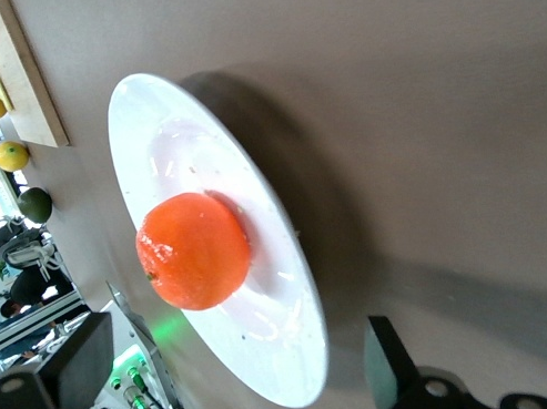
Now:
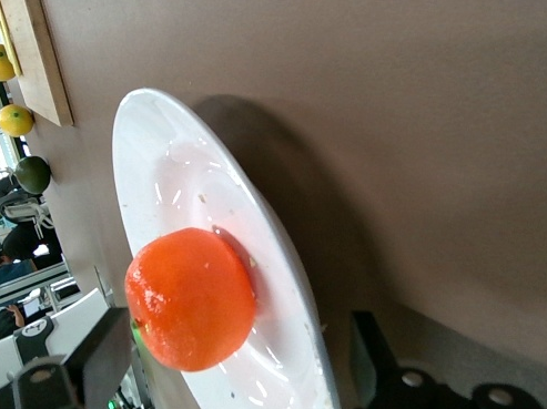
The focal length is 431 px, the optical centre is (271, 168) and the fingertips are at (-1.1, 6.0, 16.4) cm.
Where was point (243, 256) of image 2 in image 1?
[233, 208]
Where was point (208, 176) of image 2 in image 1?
[196, 144]
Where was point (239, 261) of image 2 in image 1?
[229, 211]
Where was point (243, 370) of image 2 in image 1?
[249, 314]
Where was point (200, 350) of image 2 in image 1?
[206, 285]
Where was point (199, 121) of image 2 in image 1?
[184, 91]
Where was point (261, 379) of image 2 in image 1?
[264, 318]
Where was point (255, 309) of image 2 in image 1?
[249, 252]
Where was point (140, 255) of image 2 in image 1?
[145, 220]
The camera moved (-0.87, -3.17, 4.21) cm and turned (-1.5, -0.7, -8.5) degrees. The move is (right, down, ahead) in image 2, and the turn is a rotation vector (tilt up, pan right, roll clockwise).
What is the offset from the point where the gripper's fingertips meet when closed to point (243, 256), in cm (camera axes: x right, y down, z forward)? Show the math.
Match in image 1: (233, 208)
Lens distortion: small
With the camera's turn undone = (233, 208) rotated by (1.5, 0.7, 8.5) degrees = (234, 191)
Parallax in y = 191 - 256 = -65 px
Pixels from centre = 191 - 168 = 23 px
Depth = (focal length × move down - pixels from centre × move ahead) / parallax = (431 × (-3.17) - 23 × 4.21) / (-65) = (-1366.27 - 96.83) / (-65) = -1463.1 / (-65) = 22.5 cm
Right of the camera = (x - centre x) × depth / focal length = (243 - 271) × 22.5 / 431 = -1.5 cm
Down from the camera = (y - centre y) × depth / focal length = (256 - 168) × 22.5 / 431 = 4.6 cm
Offset = (right, down, depth) - fingertips = (-1.5, 4.6, 22.5) - (-1.1, 6.0, 16.4) = (-0.4, -1.4, 6.1) cm
Would the fingertips close on that exact spot? no
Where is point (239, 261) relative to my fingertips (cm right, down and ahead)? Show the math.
Match in image 1: (229, 211)
Lens distortion: small
With the camera's turn undone = (229, 211) rotated by (1.5, 0.7, 8.5) degrees = (229, 193)
Parallax in y = 193 - 261 = -68 px
Pixels from centre = 193 - 168 = 25 px
Depth = (focal length × move down - pixels from centre × move ahead) / parallax = (431 × (-3.17) - 25 × 4.21) / (-68) = (-1366.27 - 105.25) / (-68) = -1471.52 / (-68) = 21.6 cm
Right of the camera = (x - centre x) × depth / focal length = (239 - 271) × 21.6 / 431 = -1.6 cm
Down from the camera = (y - centre y) × depth / focal length = (261 - 168) × 21.6 / 431 = 4.7 cm
Offset = (right, down, depth) - fingertips = (-1.6, 4.7, 21.6) - (-1.1, 6.0, 16.4) = (-0.5, -1.3, 5.2) cm
Would the fingertips close on that exact spot? no
